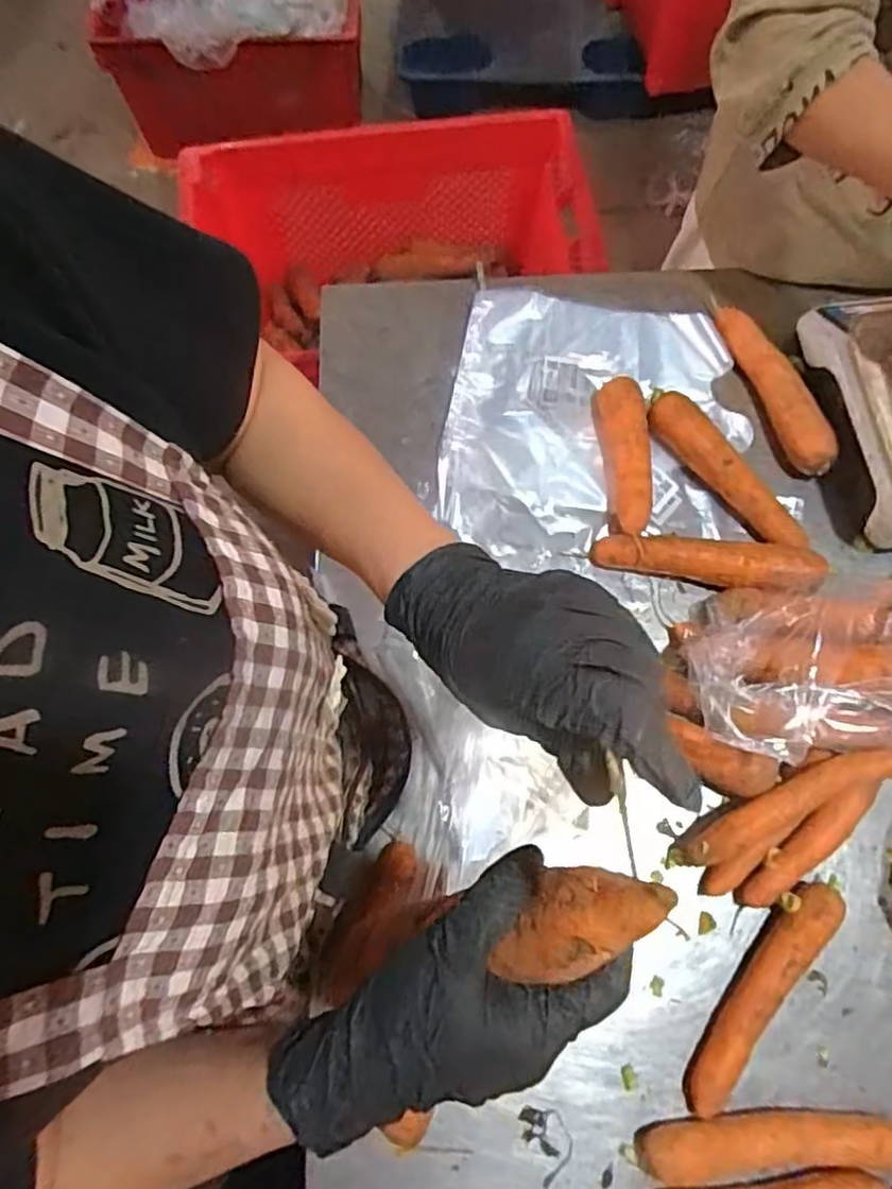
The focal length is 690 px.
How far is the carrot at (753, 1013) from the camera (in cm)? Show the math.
Edges: (829, 884), (687, 1107)
Physical size ≈ 20.9 cm
Apparent size = sqrt((829 - 687)^2 + (1107 - 884)^2) = 264 px
Distance = focal length * physical size / apparent size = 690 * 20.9 / 264 = 54.6 cm
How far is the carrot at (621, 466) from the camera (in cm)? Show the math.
Edges: (613, 378), (639, 535)
Physical size ≈ 15.8 cm
Apparent size = sqrt((639 - 613)^2 + (535 - 378)^2) = 159 px
Distance = focal length * physical size / apparent size = 690 * 15.8 / 159 = 68.6 cm
